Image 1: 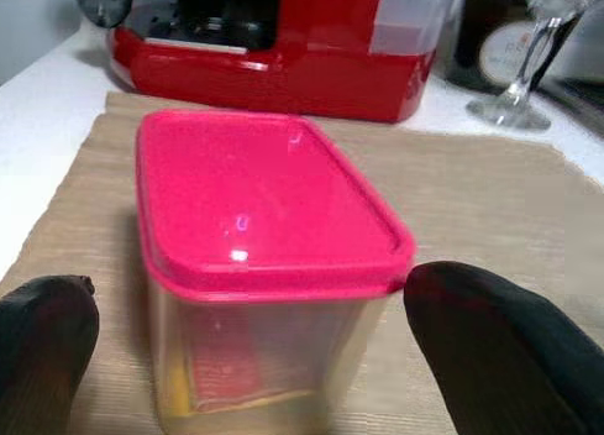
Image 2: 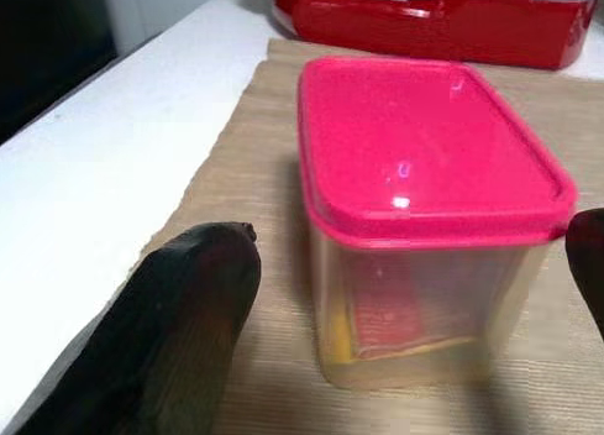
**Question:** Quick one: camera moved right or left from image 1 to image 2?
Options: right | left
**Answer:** left

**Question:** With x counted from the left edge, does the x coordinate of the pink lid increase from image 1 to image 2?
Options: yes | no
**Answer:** yes

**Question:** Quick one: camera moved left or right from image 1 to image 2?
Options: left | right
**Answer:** left

